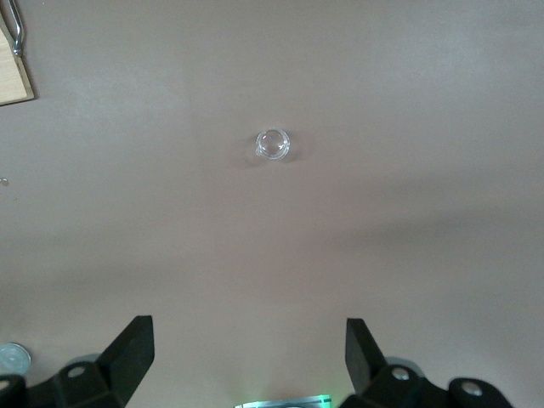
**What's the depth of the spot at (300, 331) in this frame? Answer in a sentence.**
The spot at (300, 331) appears at a camera distance of 62.0 cm.

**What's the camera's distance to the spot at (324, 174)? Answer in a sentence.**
The depth of the spot at (324, 174) is 54.8 cm.

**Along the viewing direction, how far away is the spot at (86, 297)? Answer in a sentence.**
The z-distance from the camera to the spot at (86, 297) is 59.9 cm.

